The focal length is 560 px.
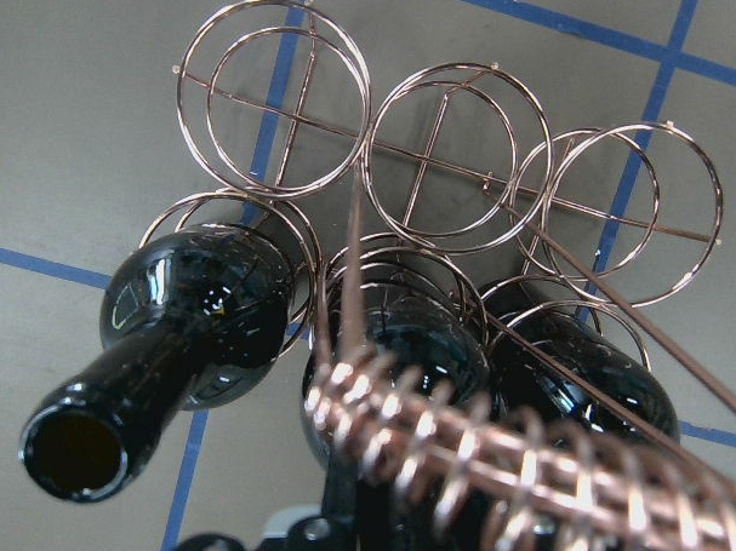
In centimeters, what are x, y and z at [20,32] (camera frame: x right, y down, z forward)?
(-21.5, -15.1, 34.4)

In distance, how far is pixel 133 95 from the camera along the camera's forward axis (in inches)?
13.91

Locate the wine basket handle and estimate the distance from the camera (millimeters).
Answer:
[498,465], 114 millimeters

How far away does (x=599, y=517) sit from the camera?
0.319 ft

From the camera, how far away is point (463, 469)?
0.114 m

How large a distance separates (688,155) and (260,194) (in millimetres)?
280

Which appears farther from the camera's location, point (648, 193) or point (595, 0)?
point (648, 193)

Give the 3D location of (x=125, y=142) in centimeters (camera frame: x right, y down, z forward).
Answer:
(-15.5, -8.6, 36.0)

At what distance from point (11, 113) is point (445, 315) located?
0.314m

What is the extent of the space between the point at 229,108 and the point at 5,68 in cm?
14.1

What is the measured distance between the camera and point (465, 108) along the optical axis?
0.357 metres

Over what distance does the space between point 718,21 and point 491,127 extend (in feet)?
0.517

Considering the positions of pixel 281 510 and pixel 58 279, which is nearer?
pixel 58 279

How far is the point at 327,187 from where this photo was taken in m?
0.365

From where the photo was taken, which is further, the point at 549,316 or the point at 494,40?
the point at 494,40

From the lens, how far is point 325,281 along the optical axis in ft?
1.086

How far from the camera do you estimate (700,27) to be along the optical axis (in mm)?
350

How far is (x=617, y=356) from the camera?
24.1 centimetres
